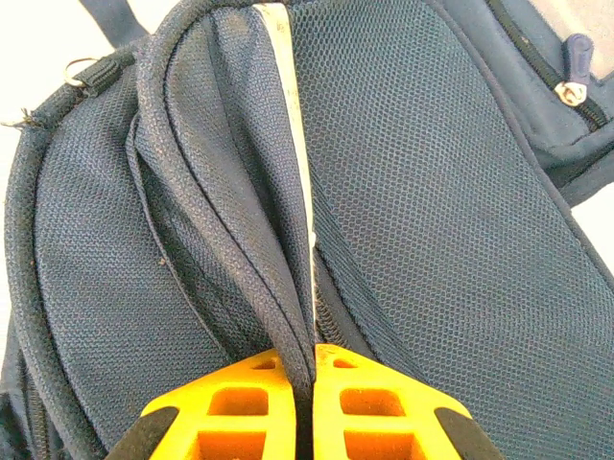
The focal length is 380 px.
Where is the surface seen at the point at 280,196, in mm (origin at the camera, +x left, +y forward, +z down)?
(7, 91, -8)

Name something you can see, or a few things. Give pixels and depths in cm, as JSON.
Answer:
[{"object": "backpack", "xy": [451, 192], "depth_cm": 13.1}]

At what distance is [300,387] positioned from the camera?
7.1 centimetres

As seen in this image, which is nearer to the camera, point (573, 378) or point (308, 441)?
point (308, 441)

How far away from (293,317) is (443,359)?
0.235 ft

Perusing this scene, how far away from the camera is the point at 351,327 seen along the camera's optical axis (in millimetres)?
114

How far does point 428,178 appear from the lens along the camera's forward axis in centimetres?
12.7

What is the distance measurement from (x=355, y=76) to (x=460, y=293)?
81mm

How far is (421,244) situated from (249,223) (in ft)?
0.222

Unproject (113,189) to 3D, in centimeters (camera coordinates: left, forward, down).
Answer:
(4.9, 9.4, -1.0)

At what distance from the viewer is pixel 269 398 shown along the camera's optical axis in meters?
0.069

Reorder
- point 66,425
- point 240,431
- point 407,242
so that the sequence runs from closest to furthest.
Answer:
point 240,431
point 66,425
point 407,242

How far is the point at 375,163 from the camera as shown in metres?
0.122

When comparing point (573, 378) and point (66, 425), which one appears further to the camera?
point (573, 378)

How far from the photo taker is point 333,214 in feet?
0.391

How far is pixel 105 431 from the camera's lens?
0.087 metres

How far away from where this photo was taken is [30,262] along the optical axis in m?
0.088

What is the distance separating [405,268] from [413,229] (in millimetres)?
13
